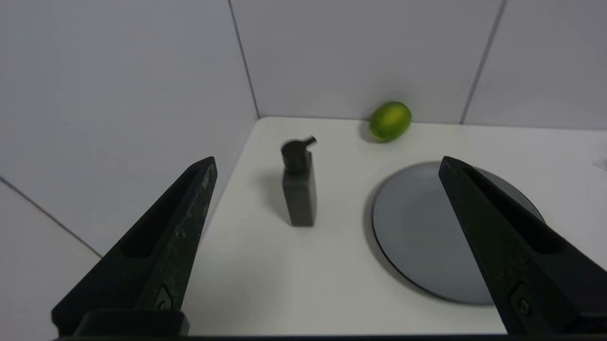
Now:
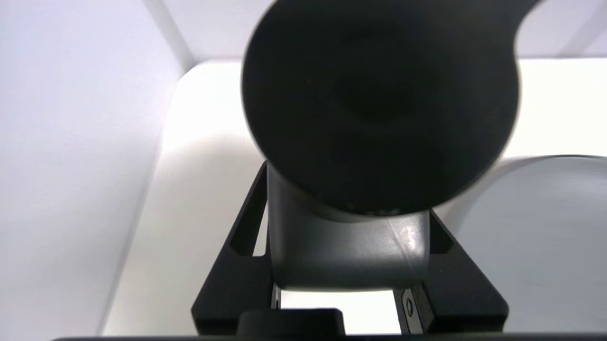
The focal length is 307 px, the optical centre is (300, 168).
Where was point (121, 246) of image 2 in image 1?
[226, 191]
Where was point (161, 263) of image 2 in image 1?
[247, 199]
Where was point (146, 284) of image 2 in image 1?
[238, 208]
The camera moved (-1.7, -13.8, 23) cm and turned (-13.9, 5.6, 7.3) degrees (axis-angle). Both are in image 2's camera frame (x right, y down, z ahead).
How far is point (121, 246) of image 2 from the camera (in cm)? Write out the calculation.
In image 1: (226, 191)
Lens distortion: small
Corrected for the turn = (226, 191) rotated by (13.9, -5.6, -7.3) degrees = (191, 127)
Parallax in y = 127 - 246 = -119 px
Pixels from centre = 127 - 168 = -41 px
Depth = (focal length × move down - pixels from centre × move ahead) / parallax = (307 × (-13.8) - (-41) × 23) / (-119) = (-4236.6 - (-943)) / (-119) = -3293.6 / (-119) = 27.7 cm
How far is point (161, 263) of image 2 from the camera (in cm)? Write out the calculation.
In image 1: (247, 199)
Lens distortion: small
Corrected for the turn = (247, 199) rotated by (13.9, -5.6, -7.3) degrees = (215, 133)
Parallax in y = 133 - 263 = -130 px
Pixels from centre = 133 - 168 = -35 px
Depth = (focal length × move down - pixels from centre × move ahead) / parallax = (307 × (-13.8) - (-35) × 23) / (-130) = (-4236.6 - (-805)) / (-130) = -3431.6 / (-130) = 26.4 cm
